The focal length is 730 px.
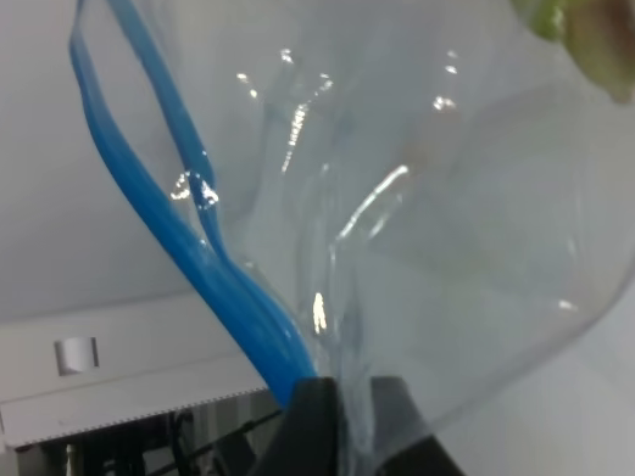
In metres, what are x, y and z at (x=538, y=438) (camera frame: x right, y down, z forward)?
(0.095, 0.086, 0.316)

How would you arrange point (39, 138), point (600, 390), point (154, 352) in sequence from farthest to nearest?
point (154, 352) → point (39, 138) → point (600, 390)

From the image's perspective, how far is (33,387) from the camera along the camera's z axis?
1.095 m

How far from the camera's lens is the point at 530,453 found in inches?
12.72

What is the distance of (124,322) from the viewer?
3.516 ft

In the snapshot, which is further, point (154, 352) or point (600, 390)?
point (154, 352)

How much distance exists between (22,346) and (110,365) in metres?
0.127

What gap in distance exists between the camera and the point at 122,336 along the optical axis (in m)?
1.087

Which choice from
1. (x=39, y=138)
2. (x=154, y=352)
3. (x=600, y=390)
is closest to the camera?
(x=600, y=390)

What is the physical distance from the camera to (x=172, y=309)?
107.3 cm

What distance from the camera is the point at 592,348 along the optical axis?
28.0cm

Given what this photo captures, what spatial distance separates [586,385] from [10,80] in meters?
0.621

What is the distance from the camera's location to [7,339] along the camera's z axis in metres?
1.046

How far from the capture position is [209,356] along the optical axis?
1137mm

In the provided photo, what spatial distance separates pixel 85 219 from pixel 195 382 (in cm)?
43.0

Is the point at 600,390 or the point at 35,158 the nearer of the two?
the point at 600,390

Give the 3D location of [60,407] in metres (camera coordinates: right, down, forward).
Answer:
(-0.037, 0.024, 0.105)

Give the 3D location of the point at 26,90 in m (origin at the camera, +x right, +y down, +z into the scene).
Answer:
(-0.282, -0.143, 0.721)

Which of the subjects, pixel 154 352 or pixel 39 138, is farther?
pixel 154 352

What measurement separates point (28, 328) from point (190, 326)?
0.735 feet

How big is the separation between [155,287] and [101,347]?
0.769 feet

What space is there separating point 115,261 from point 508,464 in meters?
0.623

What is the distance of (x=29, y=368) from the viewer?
107.8cm
